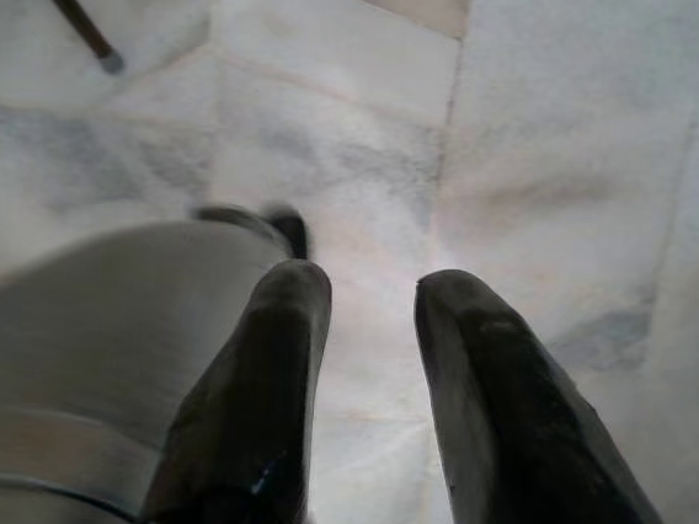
How distant is the point at 366,306 from the point at 182,158, in cm?
Answer: 29.3 cm
What depth does the camera see the point at 366,306 at, in cm?
Answer: 63.8 cm
Tell me how far into the scene the point at 182,158 sits, measured from the camera. (in cm)
Answer: 60.3 cm
Compute the depth of the point at 67,144 in camera coordinates. (in cm)
Answer: 59.4 cm
